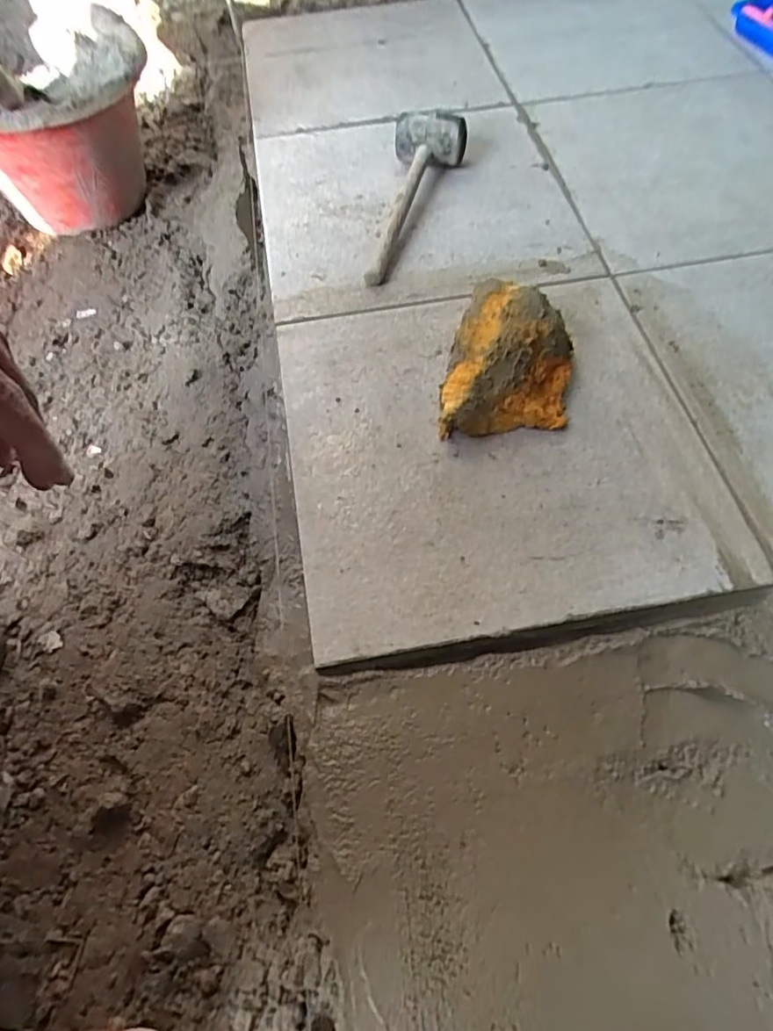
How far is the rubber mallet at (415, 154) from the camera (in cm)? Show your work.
Edges: (416, 112), (380, 284)
Actual size: about 21.7 cm
Size in pixels = sqrt((416 - 380)^2 + (284 - 112)^2) = 176 px
Focal length: about 590 px
Distance = focal length * actual size / size in pixels = 590 * 21.7 / 176 = 72.7 cm
